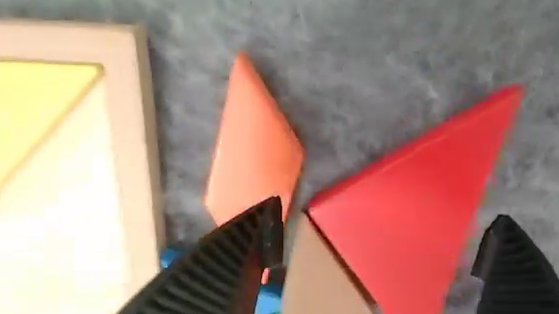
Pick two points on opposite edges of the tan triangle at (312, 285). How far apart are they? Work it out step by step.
Real size ≈ 2.6 cm
Endpoints: (281, 308), (342, 264)
Apparent size = √((342 − 281)² + (308 − 264)²) = 75 px
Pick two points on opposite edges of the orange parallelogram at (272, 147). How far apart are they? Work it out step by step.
Real size ≈ 2.6 cm
Endpoints: (217, 136), (303, 154)
Apparent size = √((303 − 217)² + (154 − 136)²) = 88 px
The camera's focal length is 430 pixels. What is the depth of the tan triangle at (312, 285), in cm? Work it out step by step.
Distance = focal length × real size ÷ apparent size = 430 × 2.6 ÷ 75 = 14.9 cm
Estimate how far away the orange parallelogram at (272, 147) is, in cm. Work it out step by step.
Distance = focal length × real size ÷ apparent size = 430 × 2.6 ÷ 88 = 12.7 cm
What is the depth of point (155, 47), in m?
0.13
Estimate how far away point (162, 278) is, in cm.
9.1
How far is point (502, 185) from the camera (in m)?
0.14
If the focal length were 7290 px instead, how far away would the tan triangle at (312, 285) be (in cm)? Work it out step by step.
Distance = focal length × real size ÷ apparent size = 7290 × 2.6 ÷ 75 = 252.7 cm
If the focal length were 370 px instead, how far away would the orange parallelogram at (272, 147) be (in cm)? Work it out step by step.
Distance = focal length × real size ÷ apparent size = 370 × 2.6 ÷ 88 = 10.9 cm
